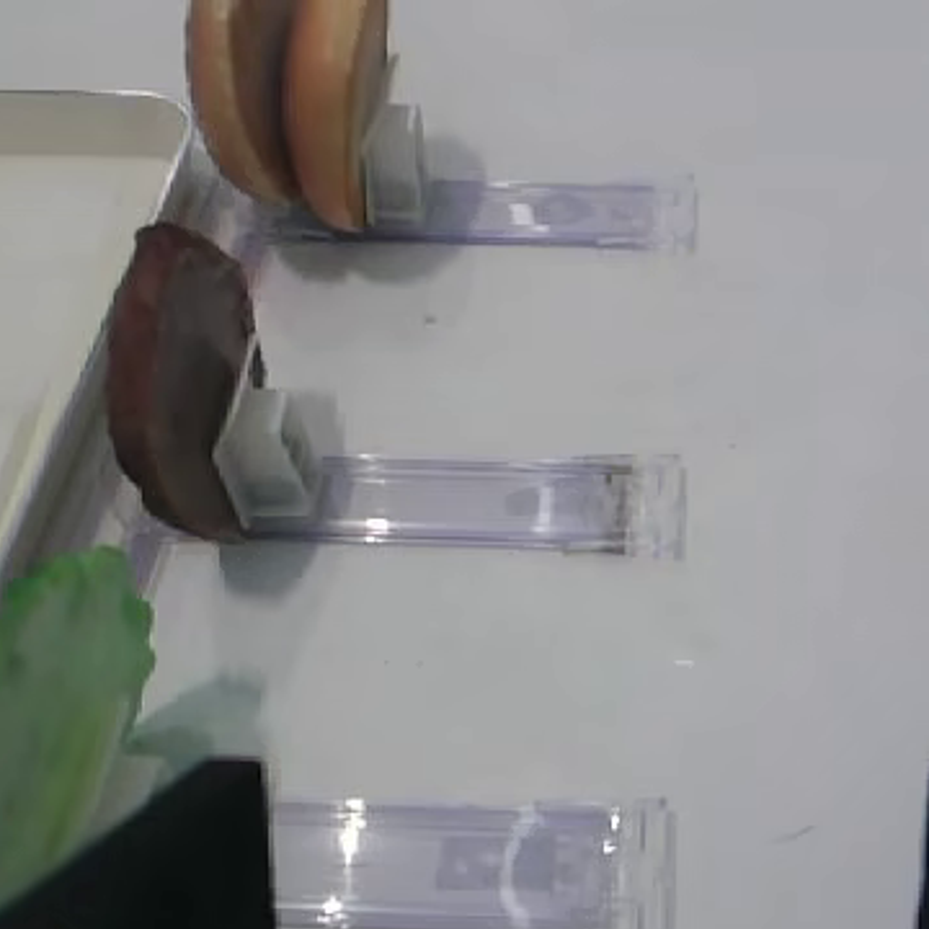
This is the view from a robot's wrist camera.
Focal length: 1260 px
<question>How much farther forward along the approach axis is the outer slice at (318, 58) than the fingertips in cm?</question>
<answer>around 30.7 centimeters</answer>
<question>With respect to the gripper, is the outer slice at (318, 58) located on the left or on the right?</question>
<answer>left</answer>
